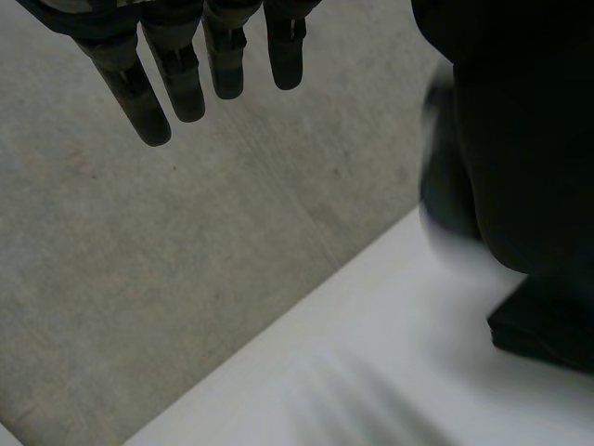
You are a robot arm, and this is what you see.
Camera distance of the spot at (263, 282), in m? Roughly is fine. Around 0.65m
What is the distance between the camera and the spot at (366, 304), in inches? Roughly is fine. Around 21in
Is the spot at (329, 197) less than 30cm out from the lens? No
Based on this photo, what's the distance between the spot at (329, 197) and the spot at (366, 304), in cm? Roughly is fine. Around 22cm
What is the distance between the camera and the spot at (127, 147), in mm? Around 584mm
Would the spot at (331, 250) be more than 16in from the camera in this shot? Yes
